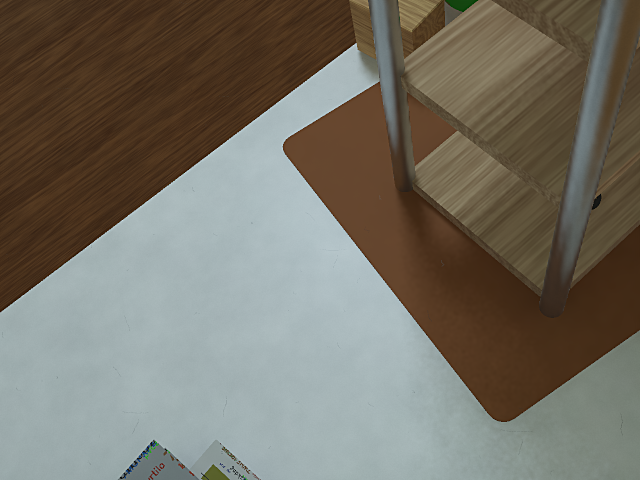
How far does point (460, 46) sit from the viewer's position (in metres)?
0.604

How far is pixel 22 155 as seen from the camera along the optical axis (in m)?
0.954

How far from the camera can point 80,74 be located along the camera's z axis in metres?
0.932

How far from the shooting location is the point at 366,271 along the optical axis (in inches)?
27.98

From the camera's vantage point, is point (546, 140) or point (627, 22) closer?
point (627, 22)

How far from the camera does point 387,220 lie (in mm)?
730

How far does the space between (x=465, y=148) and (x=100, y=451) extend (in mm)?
430

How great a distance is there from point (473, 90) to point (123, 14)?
0.507m

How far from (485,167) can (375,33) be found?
0.215m

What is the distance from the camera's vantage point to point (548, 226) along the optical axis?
0.685 meters

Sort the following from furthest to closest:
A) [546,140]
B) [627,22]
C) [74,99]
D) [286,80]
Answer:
[286,80] > [74,99] > [546,140] > [627,22]

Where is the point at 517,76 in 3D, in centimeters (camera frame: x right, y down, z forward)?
(14.8, -12.3, 58.1)

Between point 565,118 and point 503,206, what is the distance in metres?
0.156

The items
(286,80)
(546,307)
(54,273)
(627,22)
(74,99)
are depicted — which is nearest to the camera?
(627,22)

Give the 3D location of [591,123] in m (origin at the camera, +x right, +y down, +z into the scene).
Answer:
(0.149, -0.064, 0.425)

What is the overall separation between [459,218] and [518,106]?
0.514 feet

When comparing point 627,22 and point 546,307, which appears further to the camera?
point 546,307

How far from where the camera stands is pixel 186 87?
3.485 ft

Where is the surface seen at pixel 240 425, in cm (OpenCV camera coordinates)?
(-6.8, 15.8, 66.0)

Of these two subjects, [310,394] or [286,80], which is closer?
[310,394]

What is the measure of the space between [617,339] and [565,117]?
20.2 cm

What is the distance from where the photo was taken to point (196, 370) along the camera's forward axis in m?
0.691

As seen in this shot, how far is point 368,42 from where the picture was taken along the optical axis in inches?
31.87
